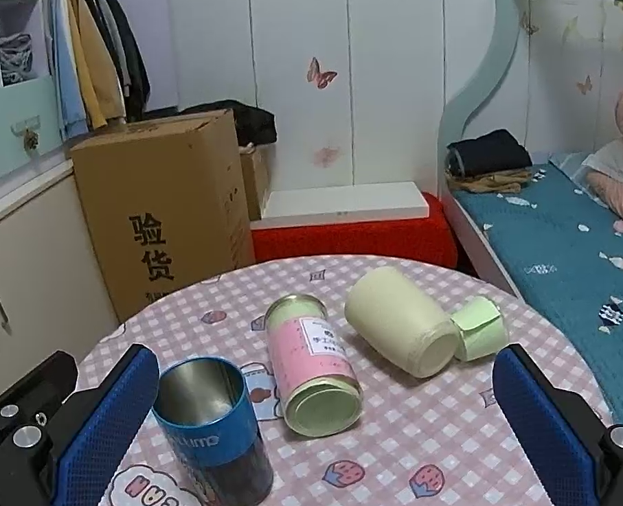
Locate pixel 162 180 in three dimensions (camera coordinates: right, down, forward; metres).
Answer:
(-0.411, -0.194, 1.100)

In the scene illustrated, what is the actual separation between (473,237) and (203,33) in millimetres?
1343

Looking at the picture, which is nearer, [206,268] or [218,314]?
[218,314]

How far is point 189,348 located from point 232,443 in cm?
24.5

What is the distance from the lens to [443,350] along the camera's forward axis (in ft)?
1.238

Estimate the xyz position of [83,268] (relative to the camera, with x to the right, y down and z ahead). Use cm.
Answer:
(-70.7, 5.7, 117.6)

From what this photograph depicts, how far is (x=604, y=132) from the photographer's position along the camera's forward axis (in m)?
1.638

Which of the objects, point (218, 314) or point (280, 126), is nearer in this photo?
point (218, 314)

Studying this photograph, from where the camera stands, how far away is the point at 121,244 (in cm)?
121.2

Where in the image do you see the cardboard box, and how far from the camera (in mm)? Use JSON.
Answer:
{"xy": [166, 212], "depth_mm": 1149}

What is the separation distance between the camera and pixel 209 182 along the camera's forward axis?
3.644 ft

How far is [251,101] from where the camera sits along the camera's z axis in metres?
1.696

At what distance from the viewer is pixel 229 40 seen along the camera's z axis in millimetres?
1573

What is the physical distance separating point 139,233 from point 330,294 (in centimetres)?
84.1

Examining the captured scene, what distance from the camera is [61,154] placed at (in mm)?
1190

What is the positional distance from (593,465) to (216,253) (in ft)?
3.928

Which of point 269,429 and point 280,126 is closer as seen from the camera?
point 269,429

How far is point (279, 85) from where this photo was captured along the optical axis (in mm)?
1661
